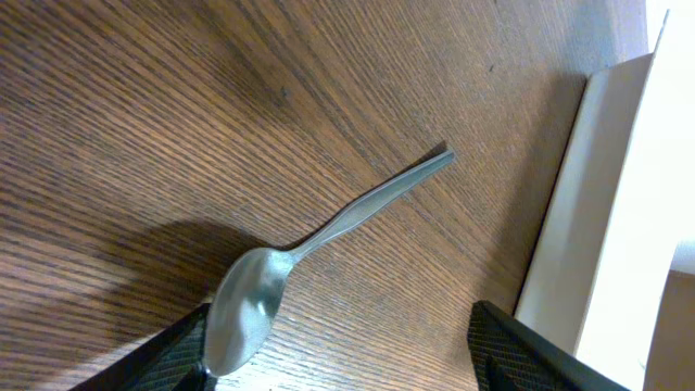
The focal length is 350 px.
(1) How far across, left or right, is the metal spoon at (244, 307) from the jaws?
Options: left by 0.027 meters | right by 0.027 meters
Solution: left by 0.027 meters
